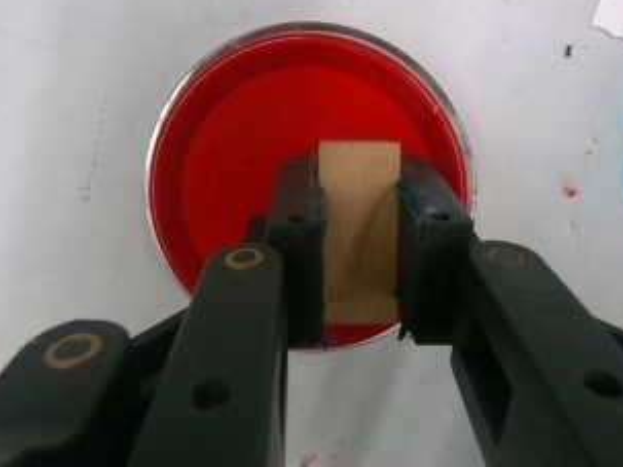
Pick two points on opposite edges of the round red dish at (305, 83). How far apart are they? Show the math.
True size ≈ 7.1 cm
Edge pixels: (148, 187), (439, 91)
Size in the image = √((439 - 148)² + (187 - 91)²) = 306 px
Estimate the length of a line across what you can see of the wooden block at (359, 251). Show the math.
True size ≈ 3.9 cm
Edge pixels: (359, 142), (359, 324)
Size in the image = 324 - 142 = 182 px
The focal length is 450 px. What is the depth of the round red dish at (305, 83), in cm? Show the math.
Depth = focal length × true size / size in the image = 450 × 7.1 / 306 = 10.4 cm
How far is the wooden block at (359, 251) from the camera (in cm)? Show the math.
Depth = focal length × true size / size in the image = 450 × 3.9 / 182 = 9.6 cm
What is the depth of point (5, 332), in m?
0.14
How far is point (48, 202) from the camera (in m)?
0.12
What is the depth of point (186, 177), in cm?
10.8
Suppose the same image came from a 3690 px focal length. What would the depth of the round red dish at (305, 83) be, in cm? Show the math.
Depth = focal length × true size / size in the image = 3690 × 7.1 / 306 = 85.6 cm
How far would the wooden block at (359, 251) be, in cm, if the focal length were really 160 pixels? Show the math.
Depth = focal length × true size / size in the image = 160 × 3.9 / 182 = 3.4 cm
